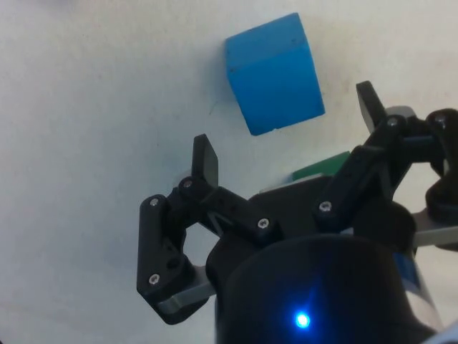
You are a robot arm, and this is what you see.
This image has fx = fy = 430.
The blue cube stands 0.05 m high.
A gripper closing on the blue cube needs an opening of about 0.05 m.
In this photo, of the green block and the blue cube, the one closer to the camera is the blue cube.
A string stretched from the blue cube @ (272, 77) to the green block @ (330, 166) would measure 0.12 m.
